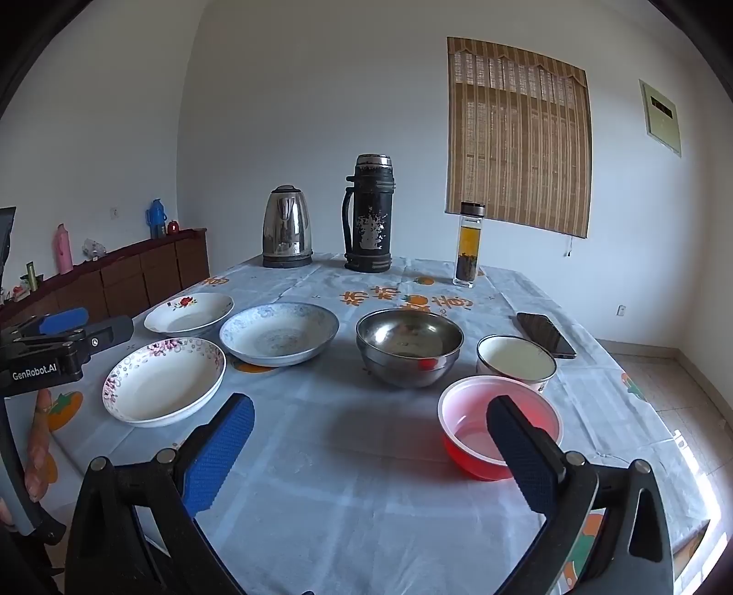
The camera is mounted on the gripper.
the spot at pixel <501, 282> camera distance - 760 millimetres
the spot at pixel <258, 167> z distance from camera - 1966 millimetres
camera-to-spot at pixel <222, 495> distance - 171 millimetres
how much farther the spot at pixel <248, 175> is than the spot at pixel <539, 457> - 1943 millimetres
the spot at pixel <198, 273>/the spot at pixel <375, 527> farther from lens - the spot at pixel <198, 273>
